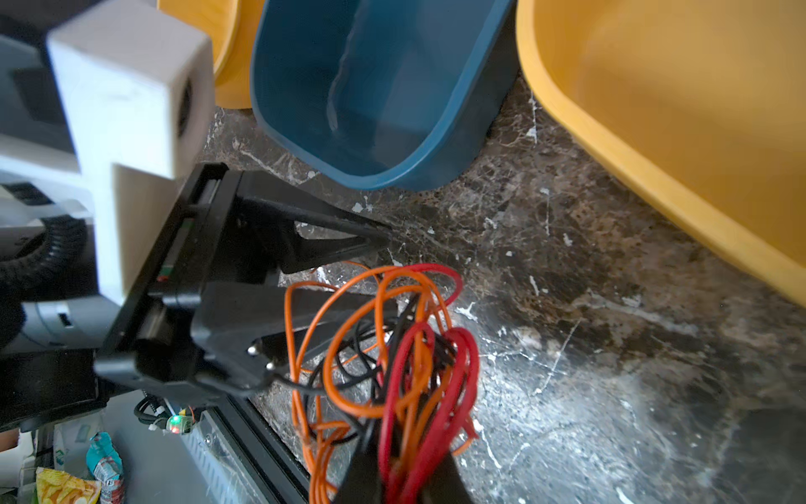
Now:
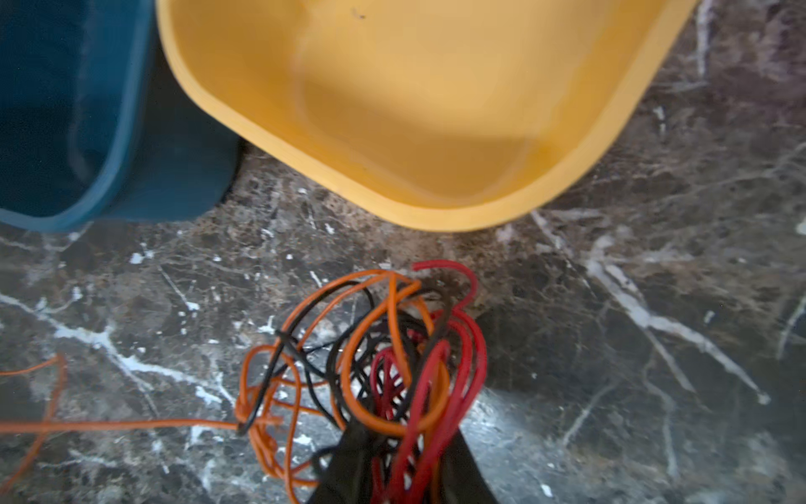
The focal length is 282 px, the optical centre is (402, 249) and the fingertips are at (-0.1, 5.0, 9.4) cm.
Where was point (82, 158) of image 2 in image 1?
[335, 112]
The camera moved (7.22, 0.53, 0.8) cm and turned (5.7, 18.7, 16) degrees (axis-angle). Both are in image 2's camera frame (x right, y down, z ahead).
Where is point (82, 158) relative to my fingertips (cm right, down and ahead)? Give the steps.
Same point in image 1: (335, 112)
Lens distortion: small
Corrected for the turn = (335, 112) rotated by (-5.7, -18.7, -16) degrees = (194, 166)
Disparity in x = 194 - 82 = 112 px
Pixels from centre = 194 - 402 = -208 px
Depth = (focal length * move right - pixels from centre * move ahead) / disparity = (282 * 7.22 - (-208) * 0.8) / 112 = (2036.04 - (-166.4)) / 112 = 2202.44 / 112 = 19.7 cm
Right of the camera: about -22.4 cm
Down from the camera: about -6.0 cm
From the fingertips = (right, down, depth) - fingertips = (-22.4, -6.0, 19.7) - (-0.1, 5.0, 9.4) = (-22.3, -11.0, 10.3) cm
Between the fingers? no
